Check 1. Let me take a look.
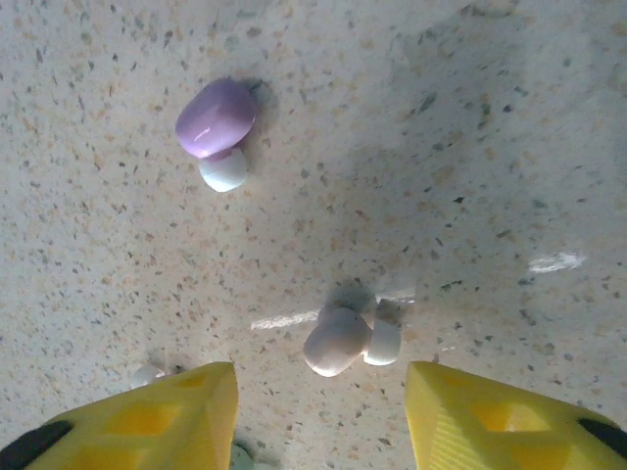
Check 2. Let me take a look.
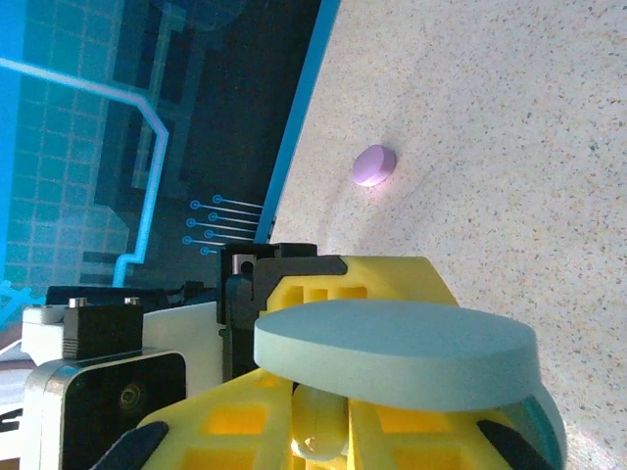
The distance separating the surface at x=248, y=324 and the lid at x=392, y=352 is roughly 89 mm.
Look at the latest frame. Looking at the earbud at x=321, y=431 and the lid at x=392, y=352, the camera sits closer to the lid.
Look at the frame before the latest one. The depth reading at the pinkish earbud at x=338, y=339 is 102 mm.
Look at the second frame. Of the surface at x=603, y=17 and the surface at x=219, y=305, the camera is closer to the surface at x=219, y=305.
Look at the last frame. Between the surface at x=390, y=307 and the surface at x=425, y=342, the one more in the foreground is the surface at x=425, y=342.
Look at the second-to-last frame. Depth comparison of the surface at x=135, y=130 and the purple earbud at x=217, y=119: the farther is the surface at x=135, y=130.
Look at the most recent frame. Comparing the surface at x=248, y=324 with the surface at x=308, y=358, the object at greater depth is the surface at x=248, y=324.
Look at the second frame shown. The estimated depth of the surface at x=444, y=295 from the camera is 116 mm.
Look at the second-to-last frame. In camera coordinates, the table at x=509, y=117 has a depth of 82 mm.
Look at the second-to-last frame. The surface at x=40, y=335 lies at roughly 165 mm from the camera.
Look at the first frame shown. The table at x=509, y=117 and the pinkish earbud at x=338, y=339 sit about 67 mm from each other.
